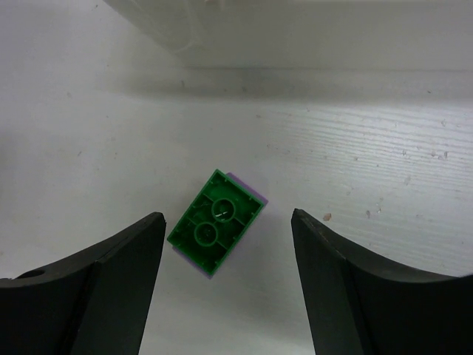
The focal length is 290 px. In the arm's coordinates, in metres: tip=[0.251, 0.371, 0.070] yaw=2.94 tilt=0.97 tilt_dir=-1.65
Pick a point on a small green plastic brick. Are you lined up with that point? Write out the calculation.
Small green plastic brick: pixel (224, 208)
Where the gripper would land if lowered straight down: (230, 216)
Gap right in the image ≈ -0.004 m
Gap up in the image ≈ 0.004 m
Image right, in the arm's axes = (cos(yaw), sin(yaw)) = (cos(2.94), sin(2.94)) = (-0.980, 0.200)
Image up, in the arm's axes = (-sin(yaw), cos(yaw)) = (-0.200, -0.980)
Move = gap right * image right + gap up * image up = -0.004 * (-0.980, 0.200) + 0.004 * (-0.200, -0.980) = (0.003, -0.005) m
Target = tip + move = (0.251, 0.371) + (0.003, -0.005) = (0.254, 0.366) m
Distance to move = sqrt(0.003^2 + (-0.005)^2) = 0.006 m
Lined up (within 0.02 m)? 0.006 < 0.02, so yes
